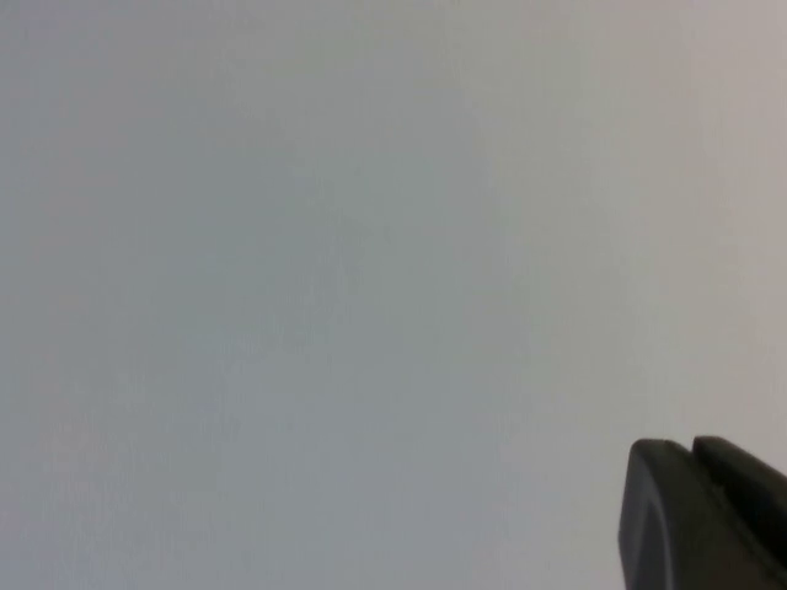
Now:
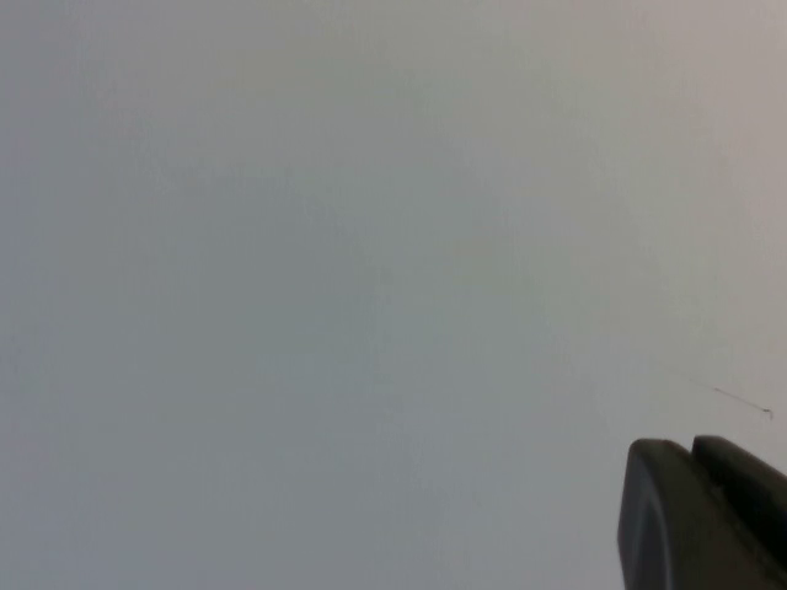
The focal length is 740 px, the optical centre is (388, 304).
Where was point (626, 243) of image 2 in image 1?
[736, 279]
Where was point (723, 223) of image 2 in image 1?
out of view
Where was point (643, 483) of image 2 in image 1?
on the gripper
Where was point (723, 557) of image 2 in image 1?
on the gripper
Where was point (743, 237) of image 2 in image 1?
out of view
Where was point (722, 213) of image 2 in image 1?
out of view
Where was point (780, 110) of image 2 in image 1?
out of view
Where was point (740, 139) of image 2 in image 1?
out of view
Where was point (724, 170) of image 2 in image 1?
out of view
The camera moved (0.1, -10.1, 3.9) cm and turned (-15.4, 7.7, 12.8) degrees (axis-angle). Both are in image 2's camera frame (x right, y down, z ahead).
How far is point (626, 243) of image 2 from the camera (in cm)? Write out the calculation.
In image 1: (736, 279)
Lens distortion: small
Corrected for the turn = (736, 279) rotated by (15.4, -7.7, -12.8) degrees = (602, 13)
Disparity in y = 13 - 243 = -230 px
Pixels from centre = 13 - 304 = -291 px
Depth = (focal length * move down - pixels from centre * move ahead) / disparity = (740 * (-10.1) - (-291) * 3.9) / (-230) = (-7474 - (-1134.9)) / (-230) = -6339.1 / (-230) = 27.6 cm
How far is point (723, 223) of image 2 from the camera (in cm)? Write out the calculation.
In image 1: out of view, so can't triangulate
Depth ~ 27.5 cm
